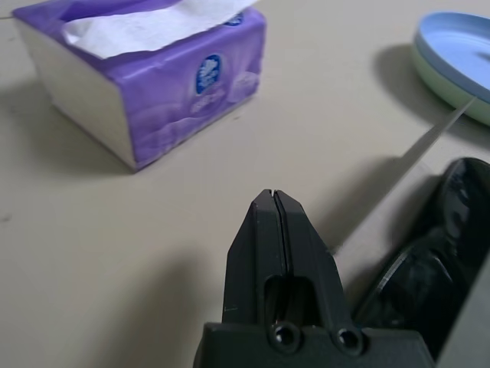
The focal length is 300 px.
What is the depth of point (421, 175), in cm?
20.1
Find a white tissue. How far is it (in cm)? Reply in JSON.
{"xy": [109, 36], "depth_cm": 14.5}
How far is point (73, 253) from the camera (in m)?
0.15
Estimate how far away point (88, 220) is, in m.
0.16
